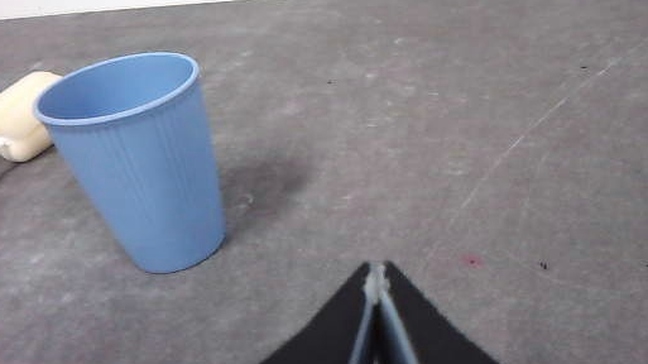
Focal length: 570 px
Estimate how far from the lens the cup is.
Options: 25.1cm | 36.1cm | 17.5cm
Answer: 25.1cm
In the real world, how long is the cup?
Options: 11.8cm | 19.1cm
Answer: 11.8cm
